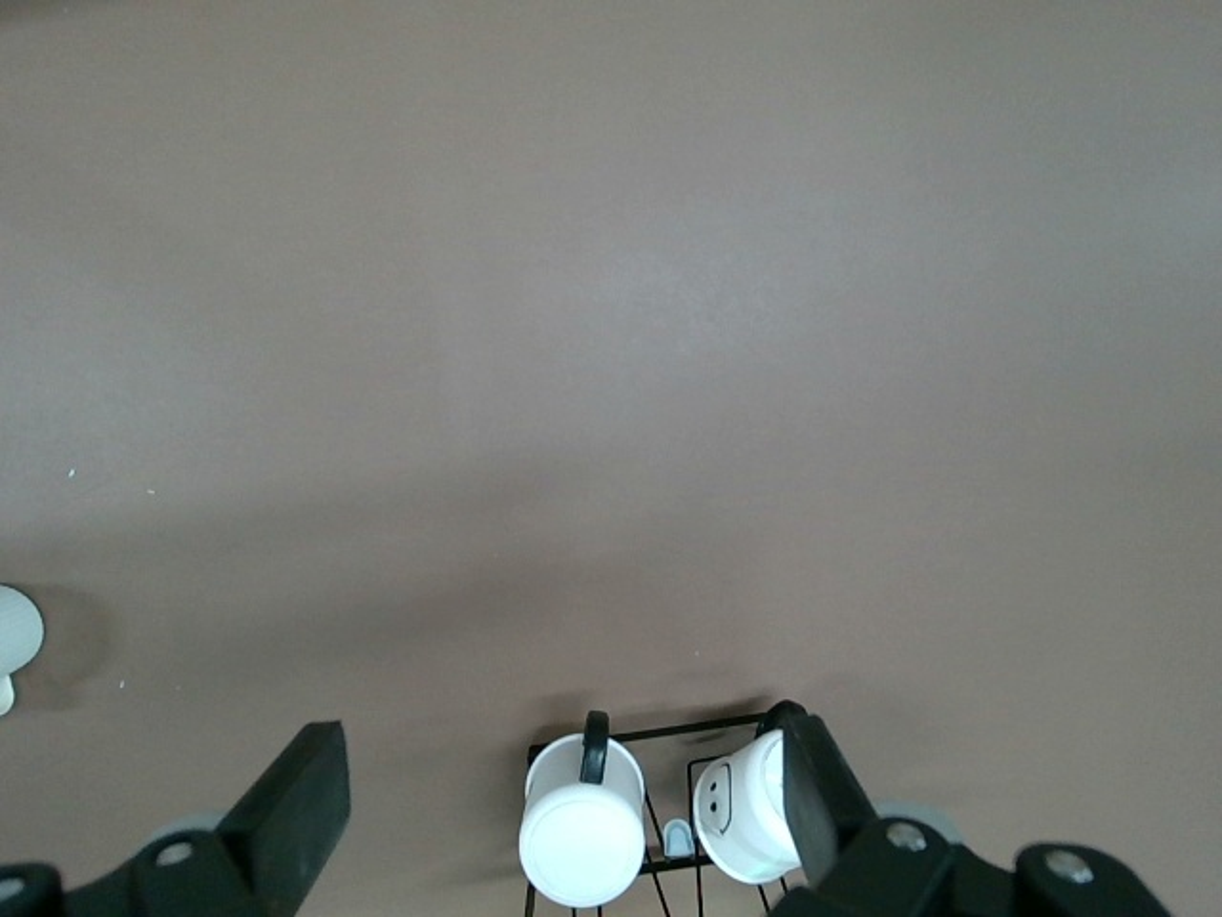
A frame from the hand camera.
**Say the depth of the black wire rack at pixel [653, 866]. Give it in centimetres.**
60.9

